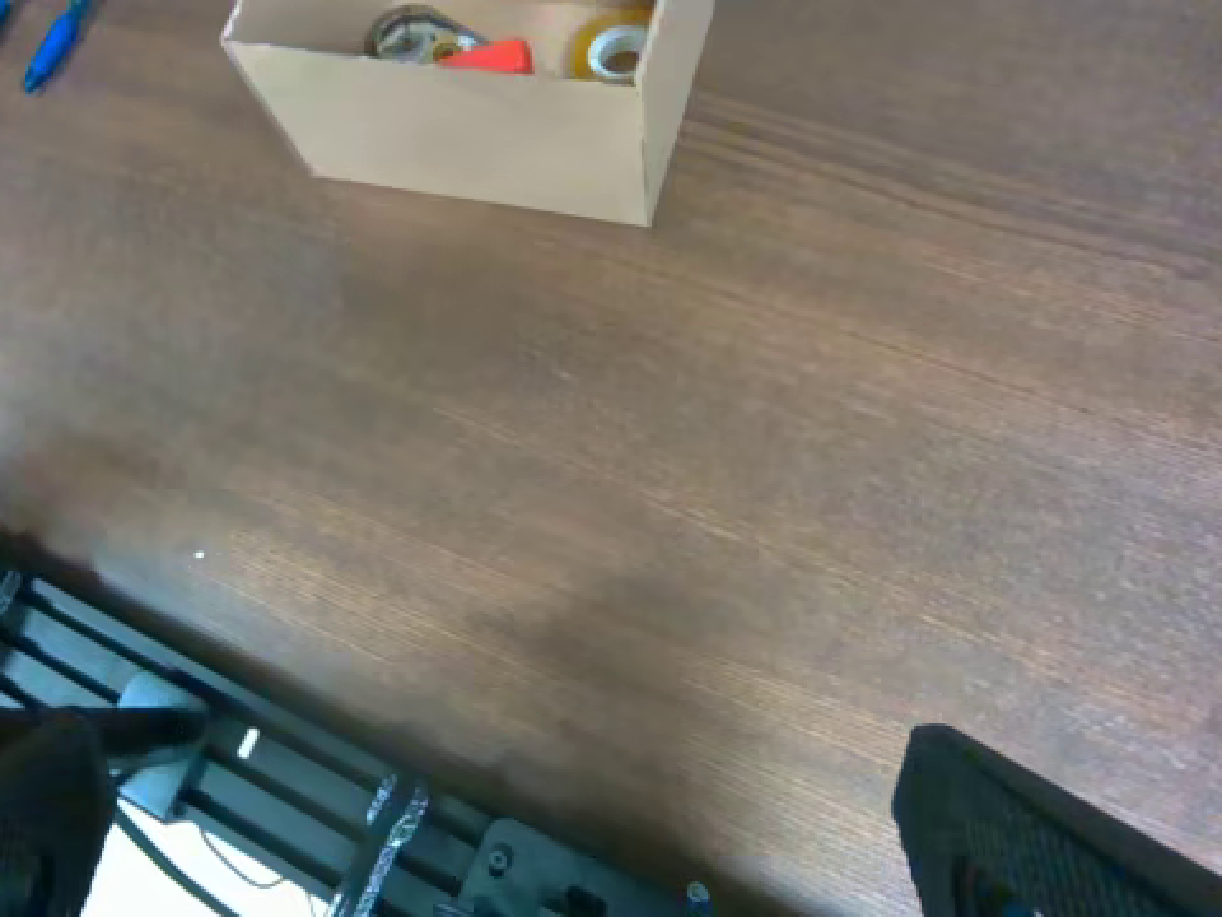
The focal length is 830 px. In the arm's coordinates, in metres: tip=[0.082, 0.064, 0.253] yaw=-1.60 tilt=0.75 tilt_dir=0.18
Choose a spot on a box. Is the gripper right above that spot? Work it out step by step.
Box: at (546, 141)
Going straight down, the gripper lands at: (632, 723)
Error right in the picture ≈ -0.024 m
Error up in the picture ≈ 0.240 m
Picture right, in the arm's axes = (cos(yaw), sin(yaw)) = (cos(-1.60), sin(-1.60)) = (-0.029, -1.000)
Picture up, in the arm's axes = (-sin(yaw), cos(yaw)) = (1.000, -0.029)
Move = error right × picture right + error up × picture up = -0.024 × (-0.029, -1.000) + 0.240 × (1.000, -0.029) = (0.241, 0.017) m
Target = tip + move = (0.082, 0.064) + (0.241, 0.017) = (0.323, 0.081) m
Length of the move = √(0.241² + 0.017²) = 0.242 m
Lined up (within 0.02 m)? 0.242 ≥ 0.02, so no
